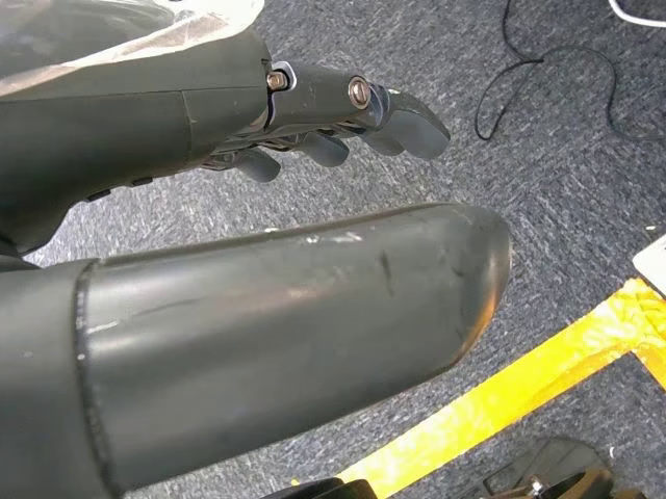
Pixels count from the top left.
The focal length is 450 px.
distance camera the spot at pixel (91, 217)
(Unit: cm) 109.6 cm
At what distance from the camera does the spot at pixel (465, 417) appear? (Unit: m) 0.581 m
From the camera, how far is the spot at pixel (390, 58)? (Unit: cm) 80.3 cm
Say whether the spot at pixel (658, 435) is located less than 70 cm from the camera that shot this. yes
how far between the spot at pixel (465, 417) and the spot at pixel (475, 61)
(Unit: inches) 21.3 in
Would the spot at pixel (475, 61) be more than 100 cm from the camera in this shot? no
